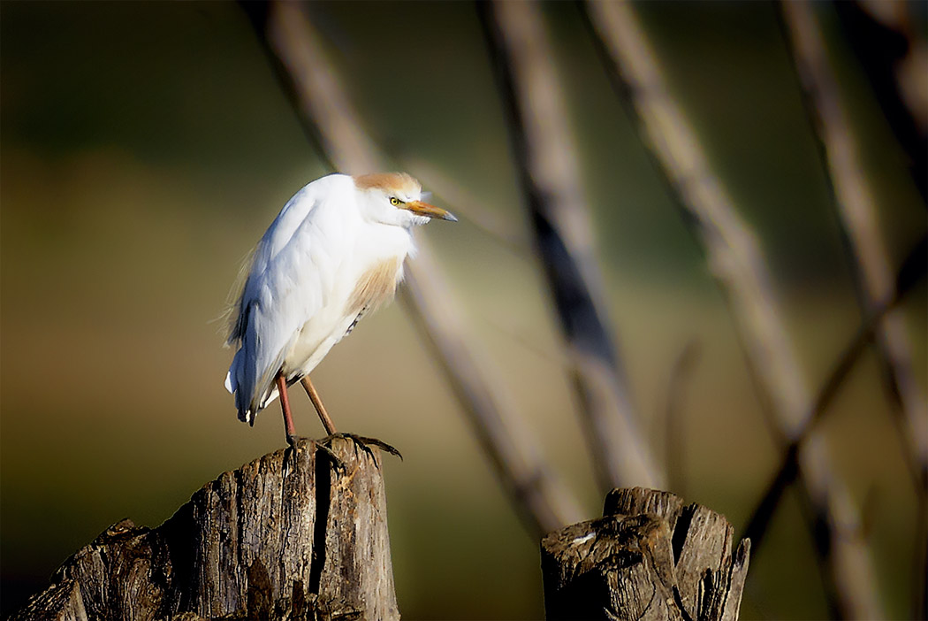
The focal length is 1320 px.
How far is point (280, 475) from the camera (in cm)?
97.6
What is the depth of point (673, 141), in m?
1.483
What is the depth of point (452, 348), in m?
1.408
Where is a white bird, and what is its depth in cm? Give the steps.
Position in the image: (318, 282)
Endpoints: (239, 417), (392, 172)
Size in pixels = sqrt((392 - 239)**2 + (417 - 172)**2) = 289 px
Physical size ~ 29.0 cm
Distance from the camera = focal length * physical size / size in pixels = 1320 * 29.0 / 289 = 132.5 cm
